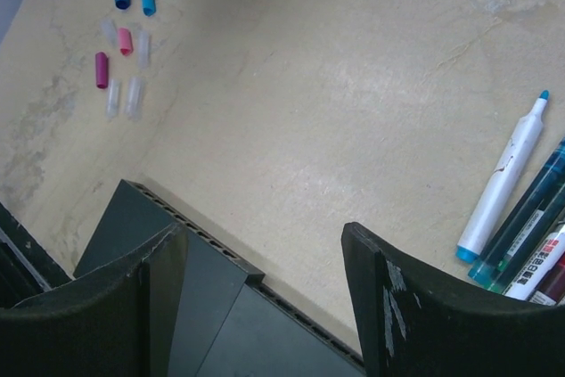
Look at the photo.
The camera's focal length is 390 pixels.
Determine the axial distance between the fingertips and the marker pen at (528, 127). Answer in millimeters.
87 mm
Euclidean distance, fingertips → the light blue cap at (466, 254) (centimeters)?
14.0 cm
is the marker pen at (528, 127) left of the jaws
No
